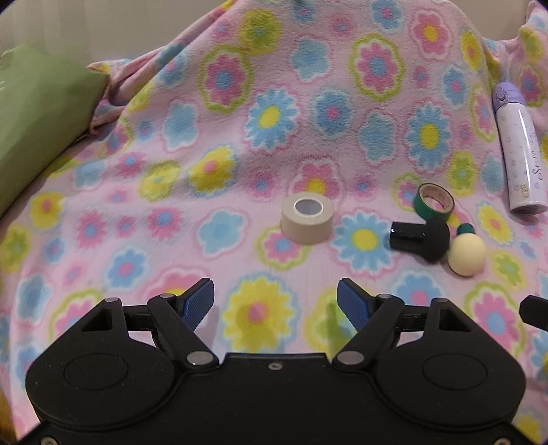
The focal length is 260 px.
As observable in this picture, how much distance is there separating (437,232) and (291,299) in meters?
0.14

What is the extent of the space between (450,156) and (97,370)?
347mm

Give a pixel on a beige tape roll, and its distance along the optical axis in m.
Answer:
[307, 223], 0.216 m

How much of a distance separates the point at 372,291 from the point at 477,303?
0.322 ft

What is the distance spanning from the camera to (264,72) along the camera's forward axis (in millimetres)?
256

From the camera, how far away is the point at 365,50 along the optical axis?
22.6 cm

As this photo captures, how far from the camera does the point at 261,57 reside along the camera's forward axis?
24.7 cm

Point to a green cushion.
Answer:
(37, 120)

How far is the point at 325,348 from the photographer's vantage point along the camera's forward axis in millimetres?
152

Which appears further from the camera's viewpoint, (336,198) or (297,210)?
(336,198)

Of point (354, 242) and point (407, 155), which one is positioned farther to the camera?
point (407, 155)

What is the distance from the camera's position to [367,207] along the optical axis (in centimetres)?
26.0

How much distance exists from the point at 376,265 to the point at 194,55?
0.974 ft

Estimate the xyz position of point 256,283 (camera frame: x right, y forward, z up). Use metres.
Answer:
(-0.016, 0.197, -0.048)

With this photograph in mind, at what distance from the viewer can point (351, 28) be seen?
22.0cm

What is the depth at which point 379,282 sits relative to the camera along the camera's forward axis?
0.19 meters

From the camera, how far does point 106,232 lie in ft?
0.73

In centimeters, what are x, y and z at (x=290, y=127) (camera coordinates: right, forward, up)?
(1.5, 25.5, 10.1)
